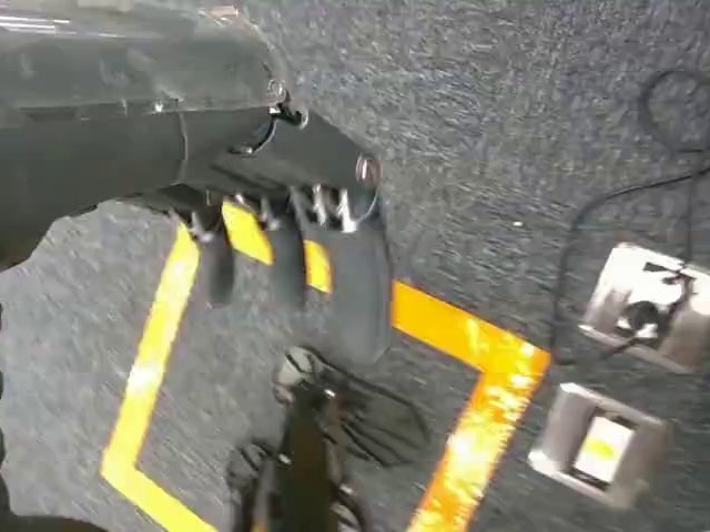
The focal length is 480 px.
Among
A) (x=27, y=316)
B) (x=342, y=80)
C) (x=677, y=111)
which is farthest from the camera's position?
(x=27, y=316)

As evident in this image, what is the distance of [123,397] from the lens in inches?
30.34

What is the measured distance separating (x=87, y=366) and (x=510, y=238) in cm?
70.6

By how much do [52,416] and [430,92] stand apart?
810 millimetres

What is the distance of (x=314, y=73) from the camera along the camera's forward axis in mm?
654

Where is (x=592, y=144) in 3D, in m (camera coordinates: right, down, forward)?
(0.257, -0.132, 0.529)

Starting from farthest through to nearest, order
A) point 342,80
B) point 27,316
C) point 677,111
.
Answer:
point 27,316 → point 342,80 → point 677,111

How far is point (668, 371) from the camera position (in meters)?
0.49

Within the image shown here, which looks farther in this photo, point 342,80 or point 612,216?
point 342,80

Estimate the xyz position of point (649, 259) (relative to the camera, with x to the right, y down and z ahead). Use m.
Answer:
(0.300, -0.006, 0.500)

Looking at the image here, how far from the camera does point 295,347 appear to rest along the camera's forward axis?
25.96 inches

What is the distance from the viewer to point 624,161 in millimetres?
516

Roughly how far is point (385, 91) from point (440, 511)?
0.52m

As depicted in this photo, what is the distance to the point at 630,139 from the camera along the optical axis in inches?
20.27

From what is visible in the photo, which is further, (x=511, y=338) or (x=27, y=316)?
(x=27, y=316)

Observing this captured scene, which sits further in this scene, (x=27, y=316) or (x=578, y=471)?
(x=27, y=316)

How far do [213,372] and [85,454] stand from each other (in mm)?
292

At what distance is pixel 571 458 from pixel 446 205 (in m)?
0.31

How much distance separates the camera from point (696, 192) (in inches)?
19.19

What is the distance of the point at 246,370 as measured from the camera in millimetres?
702

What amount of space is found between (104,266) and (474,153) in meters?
0.62

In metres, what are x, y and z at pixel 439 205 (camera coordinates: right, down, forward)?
(0.103, -0.074, 0.593)

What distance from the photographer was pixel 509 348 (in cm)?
55.0
